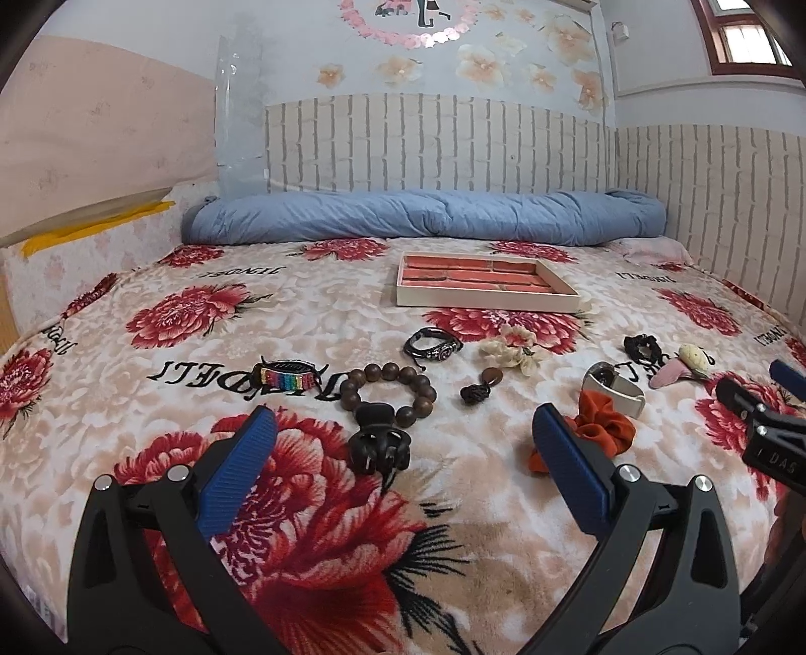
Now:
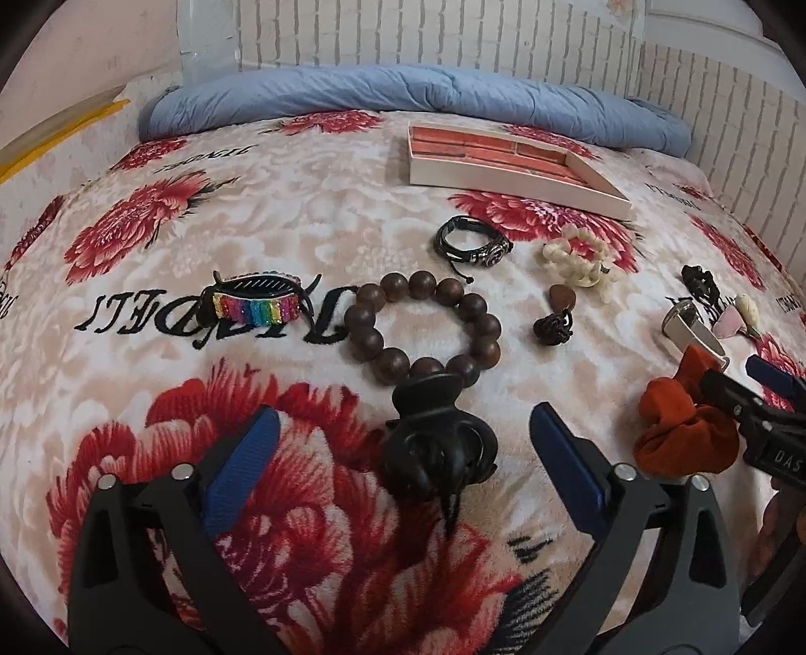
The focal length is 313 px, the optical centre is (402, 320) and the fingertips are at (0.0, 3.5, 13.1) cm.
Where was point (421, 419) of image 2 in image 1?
[369, 427]
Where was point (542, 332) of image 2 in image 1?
[465, 395]
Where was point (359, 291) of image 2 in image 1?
[350, 374]
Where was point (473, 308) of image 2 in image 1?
[419, 383]
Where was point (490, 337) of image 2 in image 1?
[426, 398]
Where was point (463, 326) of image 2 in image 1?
[413, 394]
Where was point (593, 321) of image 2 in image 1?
[515, 389]
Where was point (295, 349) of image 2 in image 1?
[309, 402]
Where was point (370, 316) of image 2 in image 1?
[354, 386]
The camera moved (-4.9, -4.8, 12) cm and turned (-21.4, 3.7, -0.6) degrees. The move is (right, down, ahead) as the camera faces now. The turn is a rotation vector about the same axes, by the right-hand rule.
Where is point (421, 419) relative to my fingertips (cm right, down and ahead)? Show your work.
Same point in image 1: (369, 427)
Lens distortion: small
With the camera's turn undone = (369, 427) rotated by (21.4, -3.7, 0.6) degrees = (350, 306)
Shift in y = 306 − 419 = -113 px
Pixels from centre = 306 − 320 = -14 px
Depth = (focal length × move down − pixels from centre × move ahead) ÷ shift = (313 × (-4.8) − (-14) × 12) ÷ (-113) = (-1502.4 − (-168)) ÷ (-113) = -1334.4 ÷ (-113) = 11.8 cm
Right of the camera ≈ 0.7 cm
Down from the camera ≈ 3.9 cm
Offset = (right, down, depth) − fingertips = (0.7, 3.9, 11.8) − (0.0, 3.5, 13.1) = (0.7, 0.4, -1.3) cm
Would closing now pinch that exact spot? yes
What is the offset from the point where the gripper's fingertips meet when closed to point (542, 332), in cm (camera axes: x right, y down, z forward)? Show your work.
Same point in image 1: (465, 395)
Lens distortion: too large to triangulate
Depth ≈ 18.9 cm
Right of the camera ≈ 9.1 cm
Down from the camera ≈ 0.7 cm
Offset = (right, down, depth) − fingertips = (9.1, 0.7, 18.9) − (0.0, 3.5, 13.1) = (9.1, -2.8, 5.8) cm
Would closing now pinch that exact spot? no
